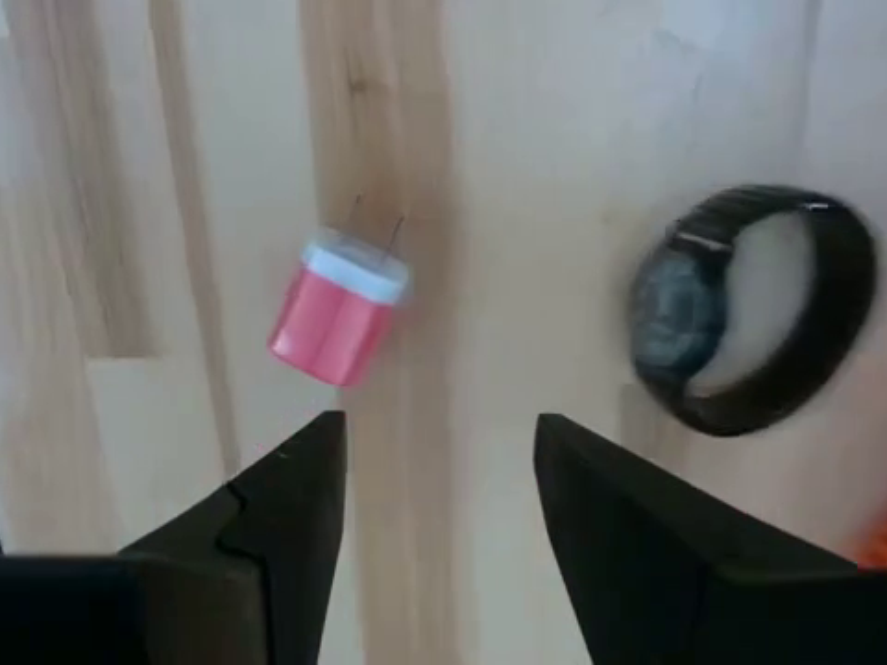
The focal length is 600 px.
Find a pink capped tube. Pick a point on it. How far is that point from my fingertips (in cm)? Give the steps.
Where the fingertips would meet: at (441, 436), depth ≈ 10.9 cm
Pink capped tube: at (339, 309), depth ≈ 15.9 cm
Ahead = object depth - fingertip depth = 15.9 - 10.9 = 5.0 cm
Right of the fingertips ≈ -2.2 cm
Down from the fingertips ≈ -2.5 cm
Total distance = sqrt(ahead^2 + right^2 + down^2) = sqrt(5.0^2 + (-2.2)^2 + (-2.5)^2) = 6.0 cm
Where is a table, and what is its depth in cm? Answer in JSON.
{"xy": [534, 167], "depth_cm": 17.0}
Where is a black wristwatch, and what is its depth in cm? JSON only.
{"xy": [751, 307], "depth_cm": 17.4}
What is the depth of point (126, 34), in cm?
17.1
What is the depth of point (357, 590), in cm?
22.4
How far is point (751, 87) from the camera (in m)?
0.157
